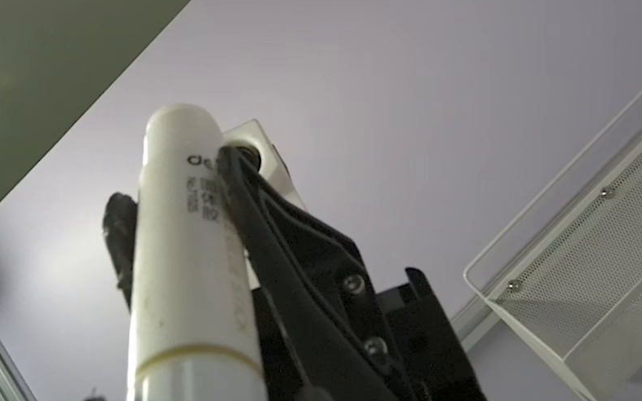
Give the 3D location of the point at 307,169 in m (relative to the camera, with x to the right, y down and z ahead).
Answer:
(-0.024, -0.041, 0.745)

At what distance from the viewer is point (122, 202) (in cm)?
13.2

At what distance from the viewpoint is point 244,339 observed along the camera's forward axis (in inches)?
3.80

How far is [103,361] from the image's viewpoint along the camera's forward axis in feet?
2.458

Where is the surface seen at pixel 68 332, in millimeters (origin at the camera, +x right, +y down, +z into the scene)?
(-360, 177, 754)

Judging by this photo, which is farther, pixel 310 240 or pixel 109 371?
pixel 109 371

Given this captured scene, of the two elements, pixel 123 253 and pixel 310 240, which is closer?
pixel 123 253

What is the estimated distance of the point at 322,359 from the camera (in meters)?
0.139

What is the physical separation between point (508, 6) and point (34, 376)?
790 millimetres

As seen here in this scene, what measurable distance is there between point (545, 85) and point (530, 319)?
0.841 feet

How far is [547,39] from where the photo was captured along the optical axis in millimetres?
736

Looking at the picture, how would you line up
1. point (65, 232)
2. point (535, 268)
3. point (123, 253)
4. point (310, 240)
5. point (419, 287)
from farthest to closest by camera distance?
point (65, 232) → point (535, 268) → point (419, 287) → point (310, 240) → point (123, 253)

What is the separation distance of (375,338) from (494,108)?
63.1 centimetres

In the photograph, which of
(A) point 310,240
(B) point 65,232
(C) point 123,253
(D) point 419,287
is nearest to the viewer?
(C) point 123,253

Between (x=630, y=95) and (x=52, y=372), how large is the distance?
808 millimetres

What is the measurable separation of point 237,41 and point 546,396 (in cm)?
54.0

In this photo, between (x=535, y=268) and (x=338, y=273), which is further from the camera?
(x=535, y=268)

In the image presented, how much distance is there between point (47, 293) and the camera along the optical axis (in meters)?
0.758

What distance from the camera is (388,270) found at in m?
0.735

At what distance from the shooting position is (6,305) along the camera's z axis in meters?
0.760

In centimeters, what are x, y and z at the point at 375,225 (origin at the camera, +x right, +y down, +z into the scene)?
(6.0, 2.5, 73.9)

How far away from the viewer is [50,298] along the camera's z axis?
2.483 ft

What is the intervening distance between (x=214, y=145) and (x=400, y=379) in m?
0.070
